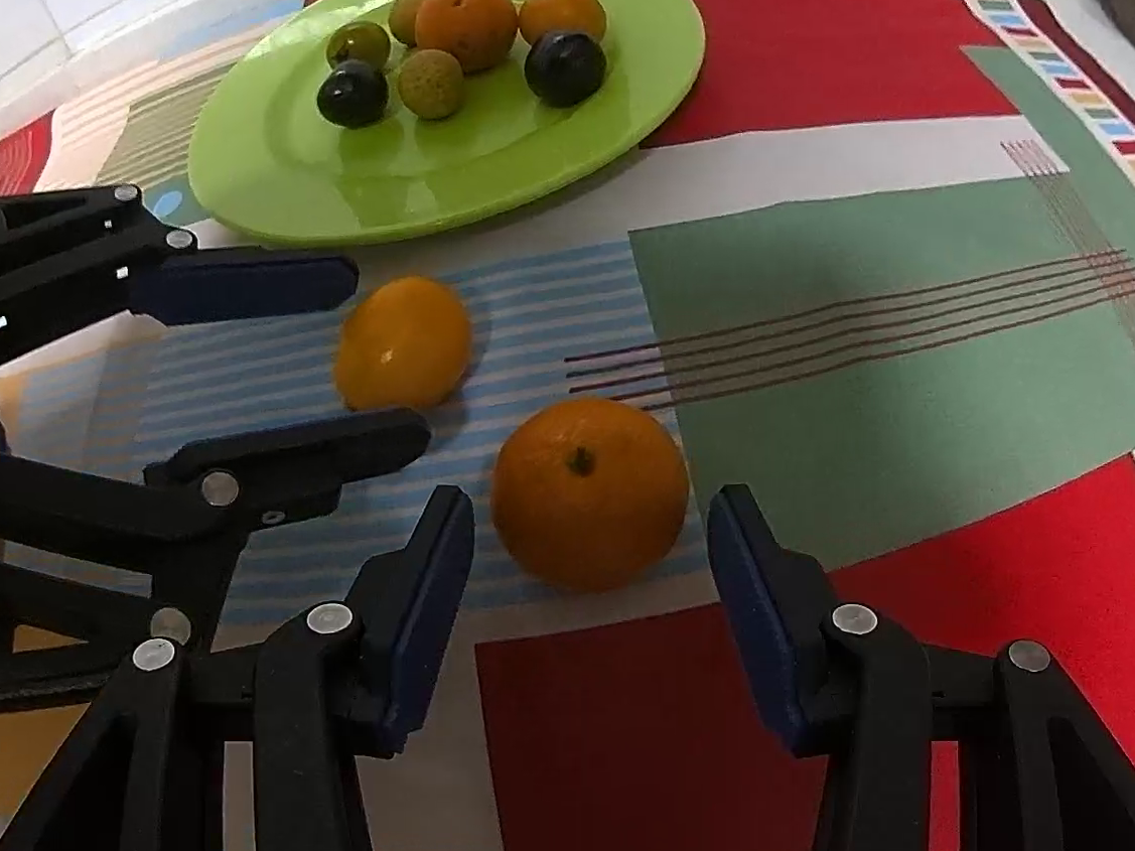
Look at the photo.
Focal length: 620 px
[request] Determine the physical width of the bigger orange located at (589, 478). Answer in cm.
[reply] 3.9 cm.
[request] The bigger orange located at (589, 478) is how far from the camera, in cm?
[reply] 11.0 cm.
[request] hey which is further back, the green plate or the smaller orange located at (405, 346)
[reply] The green plate.
[request] How long would a straight line from the green plate located at (281, 174) to the smaller orange located at (405, 346) be, in cm?
[reply] 11.6 cm.
